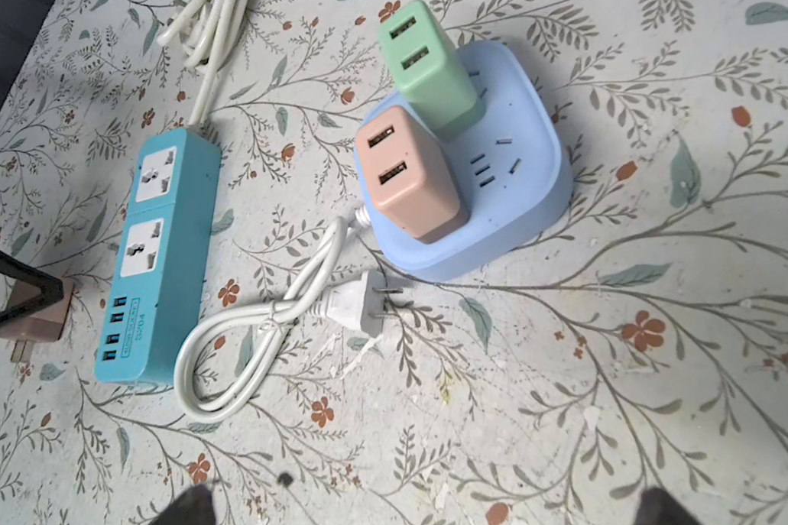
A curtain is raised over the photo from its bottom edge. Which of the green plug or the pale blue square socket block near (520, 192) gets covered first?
the pale blue square socket block

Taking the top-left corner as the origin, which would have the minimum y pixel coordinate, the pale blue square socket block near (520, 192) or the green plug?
the green plug

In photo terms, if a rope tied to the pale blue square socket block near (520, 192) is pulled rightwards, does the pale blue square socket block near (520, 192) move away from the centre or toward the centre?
away from the centre

